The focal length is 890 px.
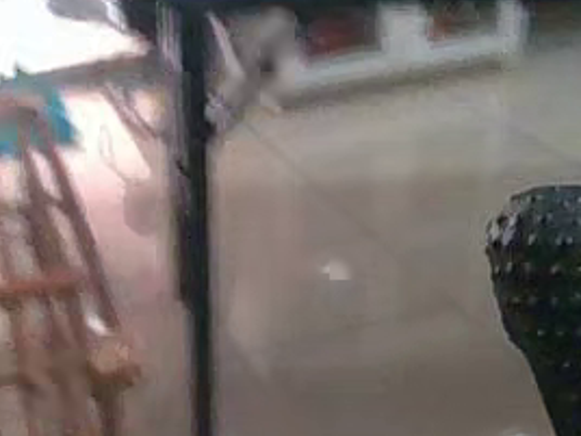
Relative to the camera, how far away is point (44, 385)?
2.184 feet

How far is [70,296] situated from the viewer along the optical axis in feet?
2.28

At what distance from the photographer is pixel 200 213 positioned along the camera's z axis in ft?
2.57

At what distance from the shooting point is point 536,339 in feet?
0.33

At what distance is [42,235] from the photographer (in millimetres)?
814

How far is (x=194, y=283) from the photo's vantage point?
811mm

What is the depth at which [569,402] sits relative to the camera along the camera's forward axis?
3.64 inches

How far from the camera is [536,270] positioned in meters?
0.10

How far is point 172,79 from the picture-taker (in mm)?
718
